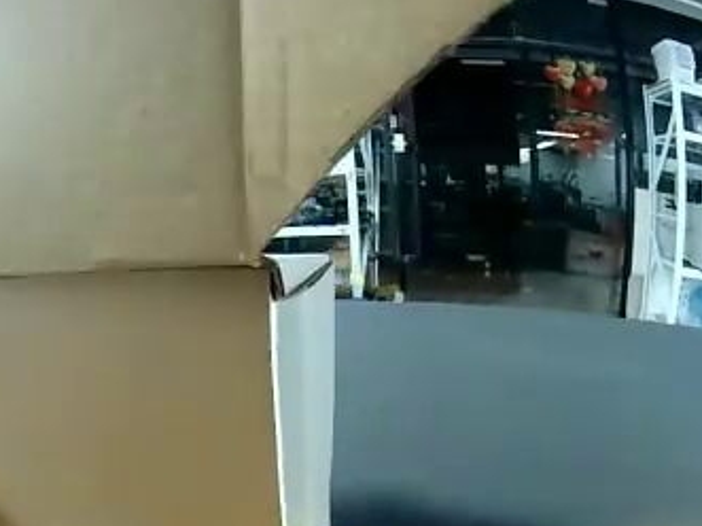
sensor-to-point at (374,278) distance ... 118.9 in
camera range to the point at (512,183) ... 125.1 in
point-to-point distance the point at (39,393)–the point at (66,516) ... 2.1 in
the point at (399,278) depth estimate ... 124.9 in
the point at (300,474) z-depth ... 2.9 in
